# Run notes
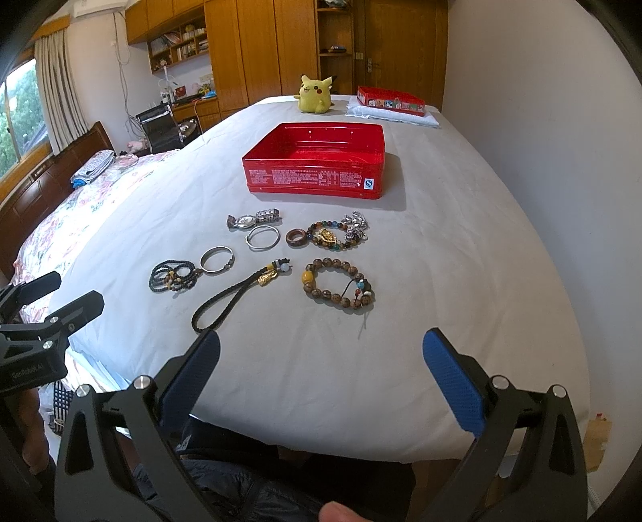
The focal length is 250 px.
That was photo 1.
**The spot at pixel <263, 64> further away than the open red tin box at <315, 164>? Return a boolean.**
True

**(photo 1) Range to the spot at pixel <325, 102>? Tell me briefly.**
79.2cm, roughly.

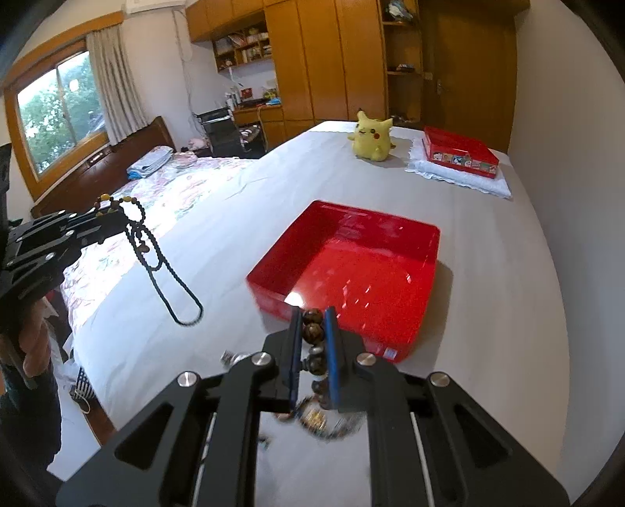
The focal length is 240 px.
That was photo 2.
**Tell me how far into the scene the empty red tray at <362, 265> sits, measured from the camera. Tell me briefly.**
The empty red tray at <362, 265> sits about 42.1cm away.

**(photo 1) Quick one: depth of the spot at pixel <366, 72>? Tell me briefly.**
The spot at pixel <366, 72> sits about 212.3cm away.

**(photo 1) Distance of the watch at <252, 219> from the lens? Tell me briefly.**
The watch at <252, 219> sits about 37.0cm away.

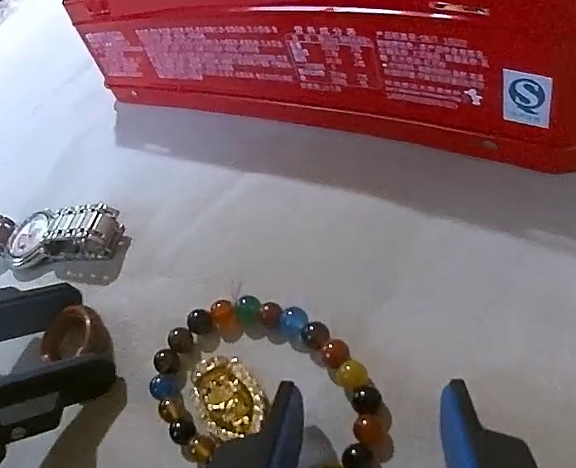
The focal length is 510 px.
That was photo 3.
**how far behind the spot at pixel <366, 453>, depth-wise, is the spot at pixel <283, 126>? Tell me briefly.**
9.2cm.

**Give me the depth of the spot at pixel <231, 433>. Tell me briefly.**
Roughly 12.8cm from the viewpoint.

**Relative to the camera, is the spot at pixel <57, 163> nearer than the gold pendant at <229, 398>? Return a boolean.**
False

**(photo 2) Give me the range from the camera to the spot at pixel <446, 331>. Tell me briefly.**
I'd say 30.7cm.

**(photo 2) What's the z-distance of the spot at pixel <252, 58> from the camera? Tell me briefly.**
About 219.1cm from the camera.

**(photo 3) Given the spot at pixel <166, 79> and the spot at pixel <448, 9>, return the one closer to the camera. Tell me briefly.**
That's the spot at pixel <448, 9>.

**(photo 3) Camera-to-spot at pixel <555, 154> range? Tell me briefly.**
Approximately 14.7cm.

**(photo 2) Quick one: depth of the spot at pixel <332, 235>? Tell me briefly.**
It's roughly 48.5cm from the lens.

